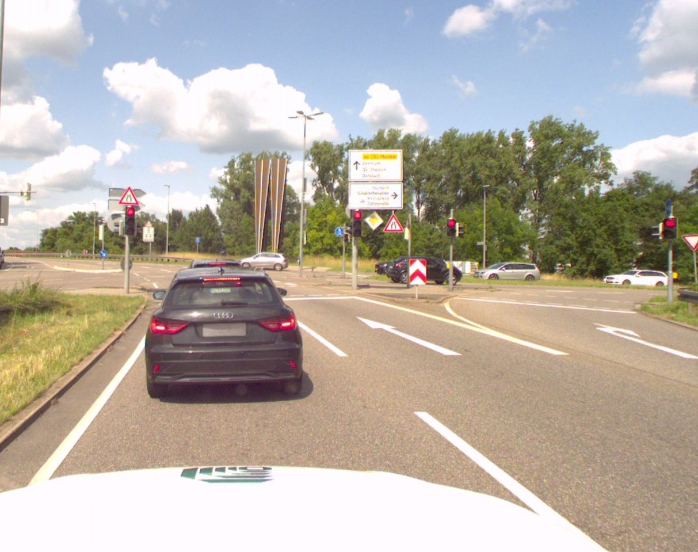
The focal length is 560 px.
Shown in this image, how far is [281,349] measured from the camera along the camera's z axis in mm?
5865

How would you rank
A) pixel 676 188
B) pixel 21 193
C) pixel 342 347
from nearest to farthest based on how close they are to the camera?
pixel 342 347
pixel 21 193
pixel 676 188

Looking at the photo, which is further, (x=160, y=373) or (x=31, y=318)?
(x=31, y=318)

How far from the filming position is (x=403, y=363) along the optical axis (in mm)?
8209

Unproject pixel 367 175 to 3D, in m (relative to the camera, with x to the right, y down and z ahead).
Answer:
(0.51, -4.17, 24.14)

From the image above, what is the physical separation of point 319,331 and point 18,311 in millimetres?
6067

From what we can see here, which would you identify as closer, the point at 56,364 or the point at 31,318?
the point at 56,364

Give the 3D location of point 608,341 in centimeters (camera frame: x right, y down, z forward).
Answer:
(439, 113, 1139)

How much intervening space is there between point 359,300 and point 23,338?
455 inches

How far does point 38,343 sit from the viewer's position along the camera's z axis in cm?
781

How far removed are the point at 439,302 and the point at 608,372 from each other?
971cm

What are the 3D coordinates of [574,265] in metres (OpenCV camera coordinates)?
(29.45, -1.65, 86.80)

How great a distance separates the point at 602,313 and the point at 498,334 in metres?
7.87

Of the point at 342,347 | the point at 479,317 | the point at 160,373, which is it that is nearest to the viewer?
the point at 160,373

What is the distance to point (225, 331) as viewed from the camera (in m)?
5.72

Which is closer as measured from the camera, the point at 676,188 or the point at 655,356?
the point at 655,356

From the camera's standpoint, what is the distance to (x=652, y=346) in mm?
11152

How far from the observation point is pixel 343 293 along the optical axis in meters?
21.1

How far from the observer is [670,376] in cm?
817

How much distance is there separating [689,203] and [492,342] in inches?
3529

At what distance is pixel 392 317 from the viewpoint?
1379 centimetres

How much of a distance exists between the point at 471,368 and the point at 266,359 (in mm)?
3292

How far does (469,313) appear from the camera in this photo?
15074 millimetres
